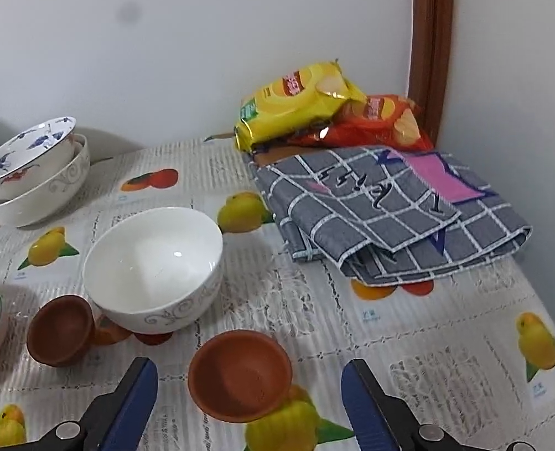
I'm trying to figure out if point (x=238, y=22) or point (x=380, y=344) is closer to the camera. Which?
point (x=380, y=344)
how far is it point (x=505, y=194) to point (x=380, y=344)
37.4cm
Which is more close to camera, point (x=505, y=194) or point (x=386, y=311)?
point (x=386, y=311)
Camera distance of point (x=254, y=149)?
47.6cm
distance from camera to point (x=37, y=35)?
37.2cm
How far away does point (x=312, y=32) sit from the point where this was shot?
50.3cm
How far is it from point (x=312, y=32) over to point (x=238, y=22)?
12.1cm
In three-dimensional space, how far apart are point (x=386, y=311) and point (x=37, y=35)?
60.3cm
